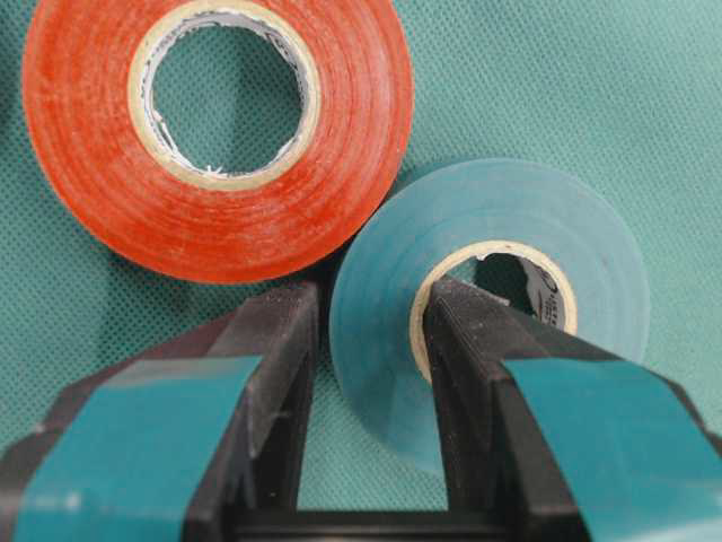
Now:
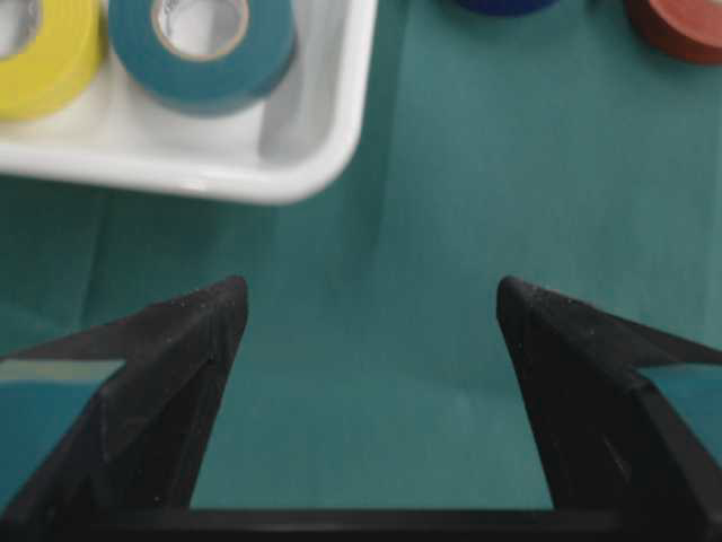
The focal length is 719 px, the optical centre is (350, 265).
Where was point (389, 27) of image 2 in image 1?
out of view
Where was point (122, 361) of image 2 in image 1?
on the gripper
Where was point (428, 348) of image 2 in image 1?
out of view
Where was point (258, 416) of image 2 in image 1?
out of view
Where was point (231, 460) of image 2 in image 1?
out of view
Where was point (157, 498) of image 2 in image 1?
on the gripper
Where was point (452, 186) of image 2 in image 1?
out of view
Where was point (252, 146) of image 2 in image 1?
out of view
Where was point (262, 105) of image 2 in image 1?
out of view
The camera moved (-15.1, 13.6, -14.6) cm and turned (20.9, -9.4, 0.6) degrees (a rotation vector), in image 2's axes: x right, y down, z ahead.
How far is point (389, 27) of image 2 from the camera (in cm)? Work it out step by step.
Same point in image 1: out of view, so can't triangulate
Depth ≈ 29.6 cm
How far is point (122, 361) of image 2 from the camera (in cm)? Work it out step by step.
Same point in image 1: it moves with the camera, so can't triangulate
Depth ≈ 10.8 cm
